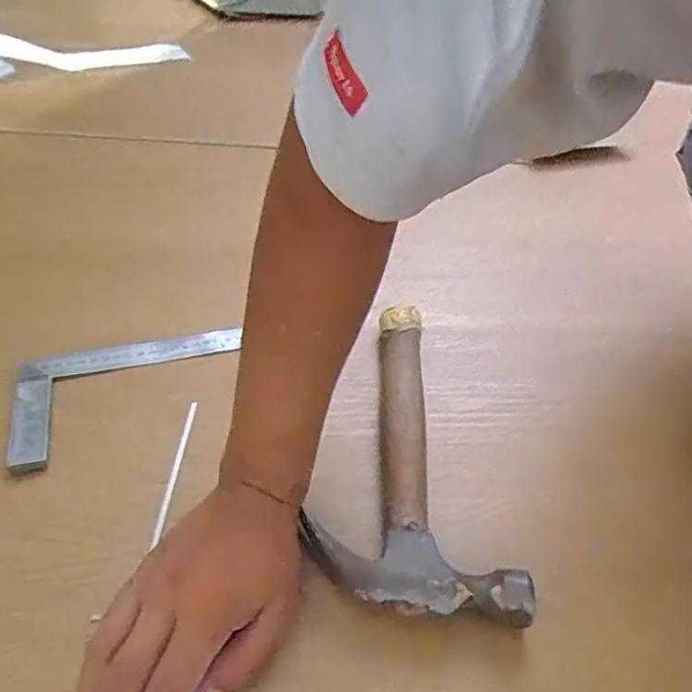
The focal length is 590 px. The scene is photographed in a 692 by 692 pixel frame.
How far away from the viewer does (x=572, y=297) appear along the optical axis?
2.049 feet

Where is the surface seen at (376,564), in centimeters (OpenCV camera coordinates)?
(1.8, 13.4, 36.4)

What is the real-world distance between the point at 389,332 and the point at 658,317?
28.6 cm

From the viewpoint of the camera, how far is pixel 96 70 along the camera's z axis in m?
1.005

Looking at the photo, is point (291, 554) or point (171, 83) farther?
point (171, 83)

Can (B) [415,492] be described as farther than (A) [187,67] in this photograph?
No

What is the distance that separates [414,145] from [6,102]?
80.0 centimetres

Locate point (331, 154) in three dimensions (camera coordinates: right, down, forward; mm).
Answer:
(-7, -91, 278)

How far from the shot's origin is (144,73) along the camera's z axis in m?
1.004

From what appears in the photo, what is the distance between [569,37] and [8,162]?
80.6 centimetres

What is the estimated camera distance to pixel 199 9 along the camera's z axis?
4.630 ft

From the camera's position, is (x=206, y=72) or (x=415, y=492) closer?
(x=415, y=492)

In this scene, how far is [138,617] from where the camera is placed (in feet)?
1.017

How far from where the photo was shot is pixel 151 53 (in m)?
1.058

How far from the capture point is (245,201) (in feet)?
2.755

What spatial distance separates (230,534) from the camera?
34.1 centimetres

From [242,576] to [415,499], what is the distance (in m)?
0.129

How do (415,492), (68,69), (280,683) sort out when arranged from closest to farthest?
1. (280,683)
2. (415,492)
3. (68,69)

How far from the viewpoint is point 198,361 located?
1.713ft

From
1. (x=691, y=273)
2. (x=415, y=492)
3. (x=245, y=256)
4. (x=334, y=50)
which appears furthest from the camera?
(x=245, y=256)

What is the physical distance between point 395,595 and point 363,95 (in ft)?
0.906

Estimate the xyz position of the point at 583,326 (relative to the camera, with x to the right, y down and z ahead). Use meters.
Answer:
(0.234, -0.019, 0.585)

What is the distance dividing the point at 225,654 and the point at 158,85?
997 mm
